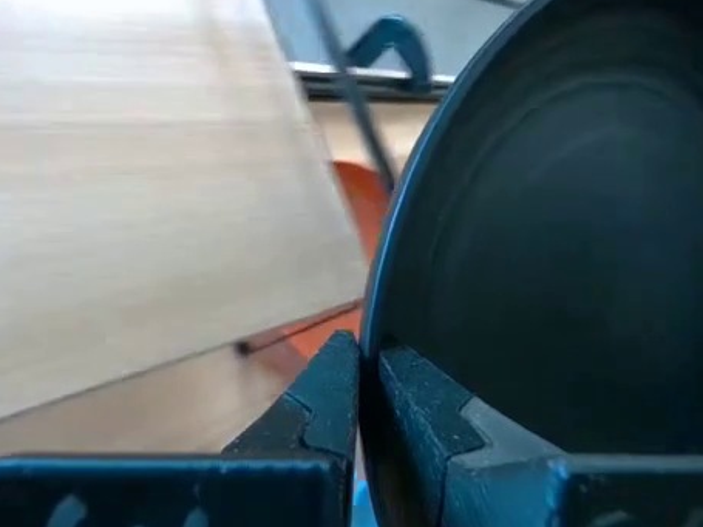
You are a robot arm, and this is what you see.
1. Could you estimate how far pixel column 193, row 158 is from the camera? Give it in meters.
around 0.199m
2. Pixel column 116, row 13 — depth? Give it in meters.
around 0.199m
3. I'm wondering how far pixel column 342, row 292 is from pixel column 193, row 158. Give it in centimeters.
around 8.4cm
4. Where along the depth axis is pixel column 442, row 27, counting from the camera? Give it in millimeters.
around 2405mm
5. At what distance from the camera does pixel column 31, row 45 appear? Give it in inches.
around 6.8in
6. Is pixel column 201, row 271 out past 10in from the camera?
no
